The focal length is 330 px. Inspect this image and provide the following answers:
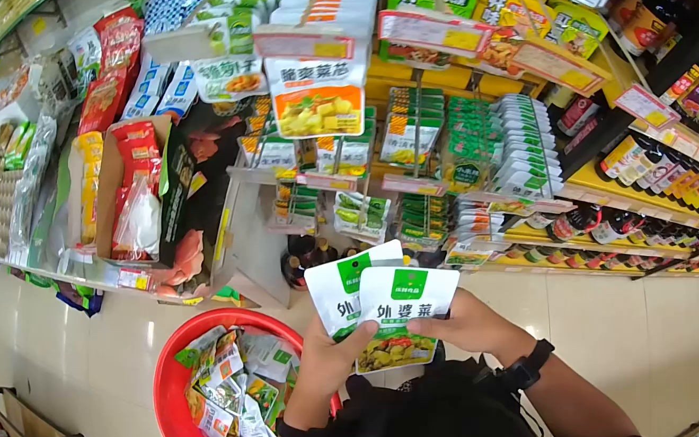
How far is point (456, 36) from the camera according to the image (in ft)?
0.79

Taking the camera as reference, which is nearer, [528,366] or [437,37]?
[437,37]

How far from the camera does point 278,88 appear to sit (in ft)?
1.20

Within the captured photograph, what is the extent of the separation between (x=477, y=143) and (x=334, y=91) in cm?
32.2

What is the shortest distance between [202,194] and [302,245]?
2.327 ft

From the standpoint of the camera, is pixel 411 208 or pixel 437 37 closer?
pixel 437 37

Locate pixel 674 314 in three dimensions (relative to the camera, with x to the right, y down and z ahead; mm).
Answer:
(2179, 629, 1310)

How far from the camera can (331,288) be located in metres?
0.36

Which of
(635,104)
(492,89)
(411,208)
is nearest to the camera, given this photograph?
(635,104)

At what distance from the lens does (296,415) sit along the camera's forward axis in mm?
336

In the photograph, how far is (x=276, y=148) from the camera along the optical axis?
0.59 meters

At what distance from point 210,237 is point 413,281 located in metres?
0.41

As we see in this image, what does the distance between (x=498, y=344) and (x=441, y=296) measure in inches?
3.60

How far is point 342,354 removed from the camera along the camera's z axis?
0.35m

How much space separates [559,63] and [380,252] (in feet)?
0.90

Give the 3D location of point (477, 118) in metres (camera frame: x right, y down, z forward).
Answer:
(0.246, -0.205, 0.597)

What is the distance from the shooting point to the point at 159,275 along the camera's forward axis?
0.55 m

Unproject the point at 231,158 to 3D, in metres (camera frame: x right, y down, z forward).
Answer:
(-0.257, -0.130, 0.661)

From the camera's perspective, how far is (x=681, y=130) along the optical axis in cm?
36.8

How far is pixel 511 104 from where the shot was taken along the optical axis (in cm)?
62.0

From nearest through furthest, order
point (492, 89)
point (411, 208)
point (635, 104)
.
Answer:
1. point (635, 104)
2. point (492, 89)
3. point (411, 208)

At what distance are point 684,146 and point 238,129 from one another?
0.96 metres

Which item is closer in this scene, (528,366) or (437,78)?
(528,366)
